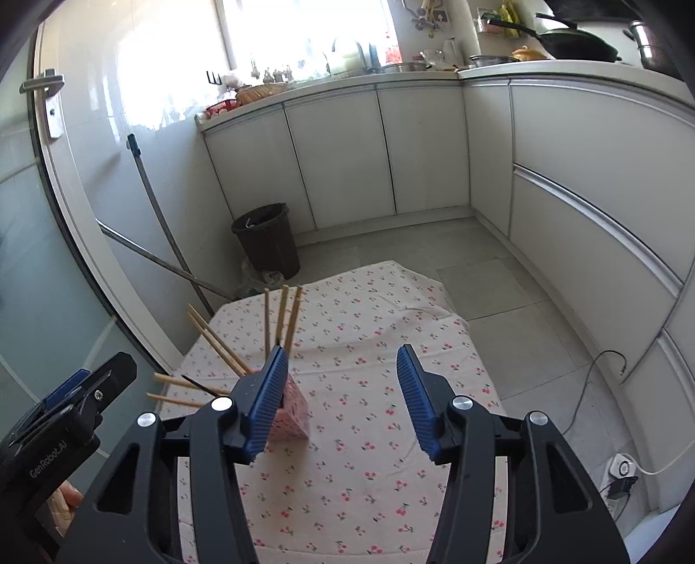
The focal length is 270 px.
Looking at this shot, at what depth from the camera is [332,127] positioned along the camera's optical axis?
39.30 inches

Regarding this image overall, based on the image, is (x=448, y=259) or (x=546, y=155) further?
(x=448, y=259)

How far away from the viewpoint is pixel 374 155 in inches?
42.59

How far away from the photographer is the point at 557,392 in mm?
494

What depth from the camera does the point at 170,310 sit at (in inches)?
27.54

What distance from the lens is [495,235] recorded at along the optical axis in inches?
42.44

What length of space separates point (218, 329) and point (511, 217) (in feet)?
3.470

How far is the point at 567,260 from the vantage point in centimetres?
58.2

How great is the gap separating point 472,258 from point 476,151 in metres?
0.494

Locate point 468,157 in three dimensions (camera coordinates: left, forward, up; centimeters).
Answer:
(-60.0, 107.2, 62.0)

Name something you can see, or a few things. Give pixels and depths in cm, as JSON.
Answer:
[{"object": "holder", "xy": [293, 409], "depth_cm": 31.9}]

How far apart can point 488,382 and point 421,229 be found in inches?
41.02

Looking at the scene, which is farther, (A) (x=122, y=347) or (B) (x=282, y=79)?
(B) (x=282, y=79)

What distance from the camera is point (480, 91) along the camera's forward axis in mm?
743

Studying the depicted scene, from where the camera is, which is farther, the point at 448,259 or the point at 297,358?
the point at 448,259

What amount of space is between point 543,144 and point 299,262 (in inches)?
43.69

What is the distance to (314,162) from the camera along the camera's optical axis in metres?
1.094

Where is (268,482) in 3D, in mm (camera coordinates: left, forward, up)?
(105, 293, -276)
